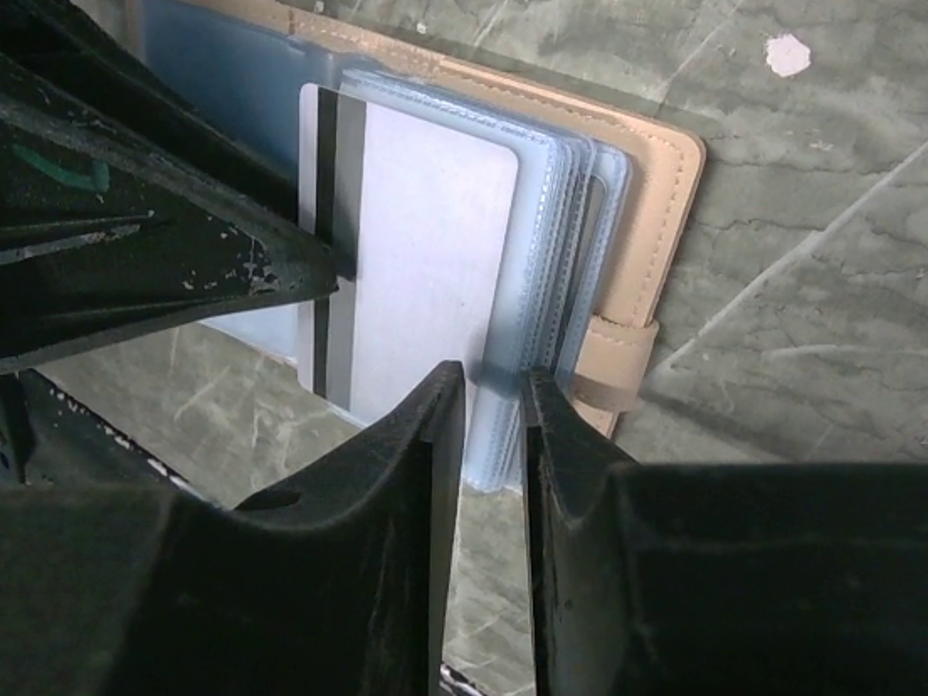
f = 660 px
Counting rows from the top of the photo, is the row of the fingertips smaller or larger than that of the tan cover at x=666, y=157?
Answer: The row number is larger for the fingertips.
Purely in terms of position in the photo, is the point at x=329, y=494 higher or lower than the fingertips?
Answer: In the photo, the point at x=329, y=494 appears lower than the fingertips.
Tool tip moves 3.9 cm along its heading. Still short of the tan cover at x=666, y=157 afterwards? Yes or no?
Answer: No.
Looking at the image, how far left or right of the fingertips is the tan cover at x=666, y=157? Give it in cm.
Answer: Centering the tool tip on the tan cover at x=666, y=157 calls for a sideways translation of 3.2 cm right.
